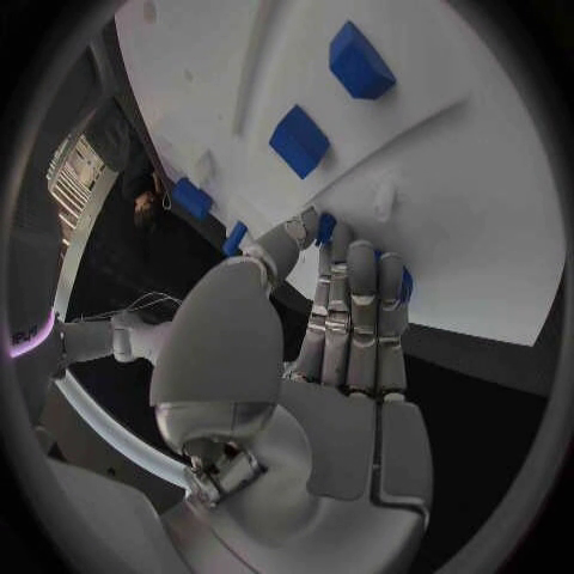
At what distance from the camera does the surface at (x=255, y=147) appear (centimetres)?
~9.5 centimetres
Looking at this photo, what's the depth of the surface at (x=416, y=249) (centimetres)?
~8.4 centimetres
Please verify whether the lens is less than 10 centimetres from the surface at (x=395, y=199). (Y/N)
Y
